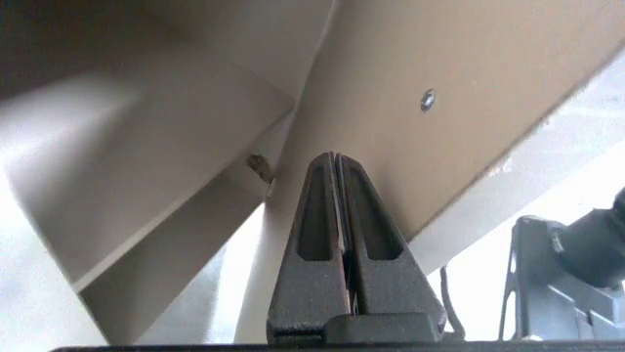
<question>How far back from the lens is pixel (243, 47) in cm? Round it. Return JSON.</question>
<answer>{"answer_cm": 51}</answer>
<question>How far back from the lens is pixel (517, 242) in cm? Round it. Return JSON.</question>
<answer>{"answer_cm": 39}</answer>
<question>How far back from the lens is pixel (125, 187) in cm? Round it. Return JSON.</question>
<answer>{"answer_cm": 30}</answer>
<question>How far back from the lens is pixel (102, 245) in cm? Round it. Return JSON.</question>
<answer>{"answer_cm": 26}</answer>
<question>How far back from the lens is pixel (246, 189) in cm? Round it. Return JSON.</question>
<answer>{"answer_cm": 69}</answer>
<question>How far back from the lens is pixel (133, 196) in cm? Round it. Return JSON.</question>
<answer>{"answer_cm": 30}</answer>
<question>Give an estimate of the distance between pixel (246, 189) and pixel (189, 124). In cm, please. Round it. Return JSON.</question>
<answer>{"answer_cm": 31}</answer>
